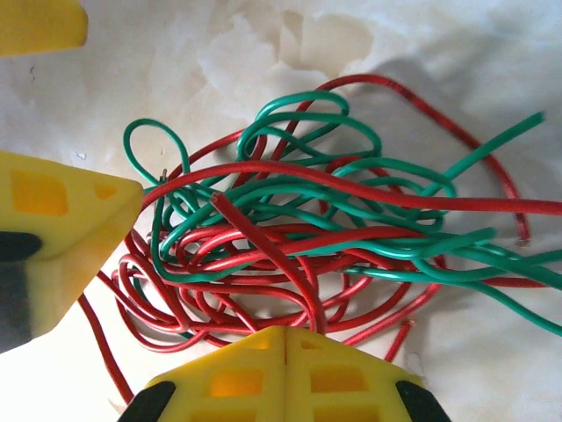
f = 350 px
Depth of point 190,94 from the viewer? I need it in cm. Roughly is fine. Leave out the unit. 15
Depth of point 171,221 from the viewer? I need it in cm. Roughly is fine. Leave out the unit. 14
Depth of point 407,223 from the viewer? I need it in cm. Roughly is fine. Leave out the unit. 10
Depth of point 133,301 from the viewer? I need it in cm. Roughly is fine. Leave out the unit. 15
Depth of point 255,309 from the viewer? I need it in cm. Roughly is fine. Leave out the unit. 15
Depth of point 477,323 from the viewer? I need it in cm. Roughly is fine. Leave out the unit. 12
